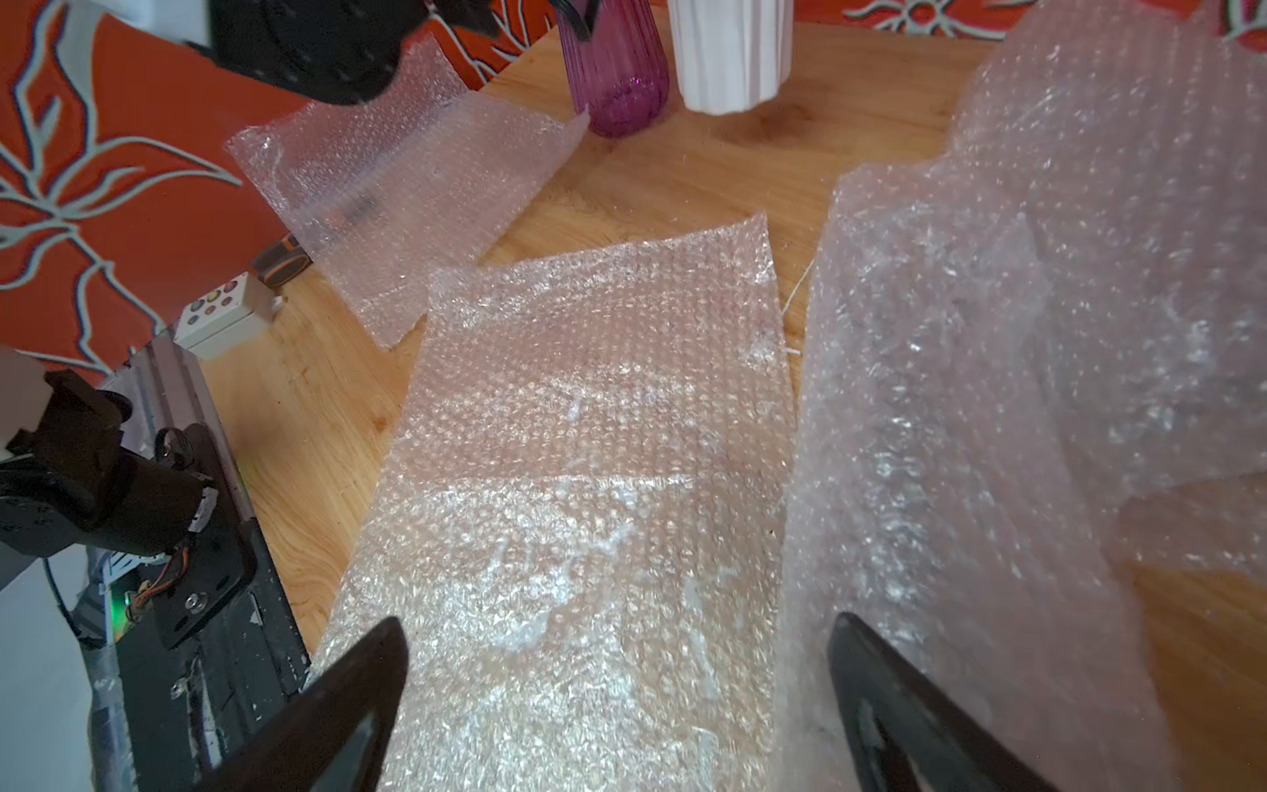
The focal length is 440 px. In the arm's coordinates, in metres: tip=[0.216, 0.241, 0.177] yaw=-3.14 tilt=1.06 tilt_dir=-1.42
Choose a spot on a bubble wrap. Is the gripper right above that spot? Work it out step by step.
Bubble wrap: pixel (569, 546)
Going straight down, the gripper lands at: (706, 675)
Error right in the image ≈ -0.080 m
Error up in the image ≈ 0.064 m
Image right, in the arm's axes = (cos(yaw), sin(yaw)) = (cos(-3.14), sin(-3.14)) = (-1.000, -0.002)
Image up, in the arm's axes = (-sin(yaw), cos(yaw)) = (0.002, -1.000)
Move = error right · image right + error up · image up = -0.080 · (-1.000, -0.002) + 0.064 · (0.002, -1.000) = (0.080, -0.064) m
Target = tip + move = (0.216, 0.241) + (0.080, -0.064) = (0.296, 0.177) m
Distance to move = √(0.080² + (-0.064)²) = 0.102 m
Lined up (within 0.02 m)? 0.102 ≥ 0.02, so no
